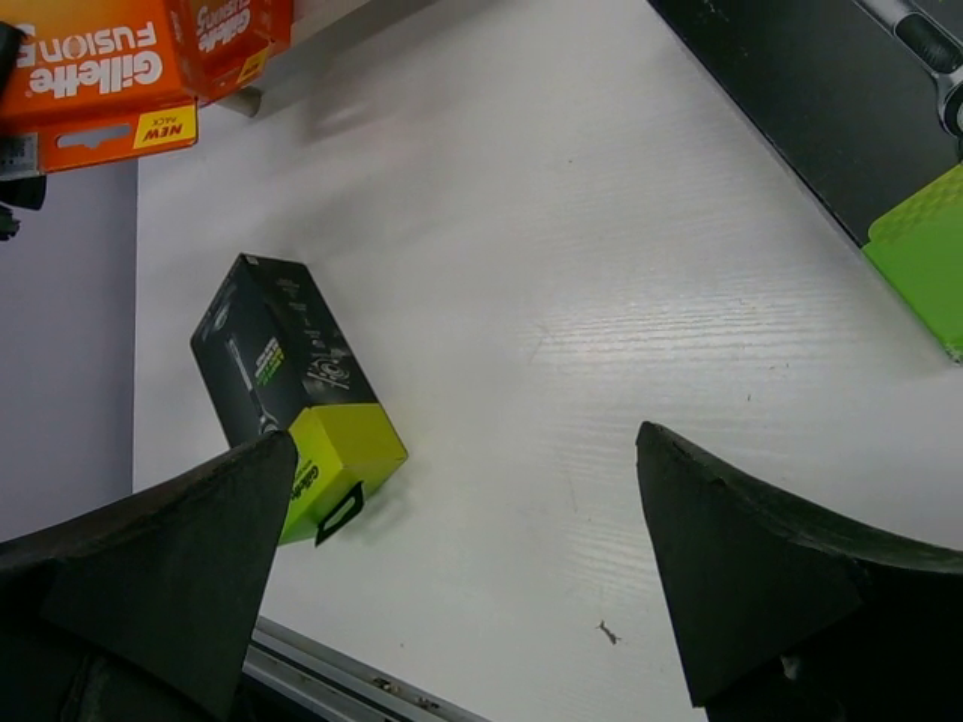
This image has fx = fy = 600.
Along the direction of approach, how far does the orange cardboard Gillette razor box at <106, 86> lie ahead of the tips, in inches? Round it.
7
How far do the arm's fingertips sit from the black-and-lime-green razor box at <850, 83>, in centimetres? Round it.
17
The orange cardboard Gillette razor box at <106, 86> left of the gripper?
Yes
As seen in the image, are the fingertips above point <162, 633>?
Yes
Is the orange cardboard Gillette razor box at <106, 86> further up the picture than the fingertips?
Yes
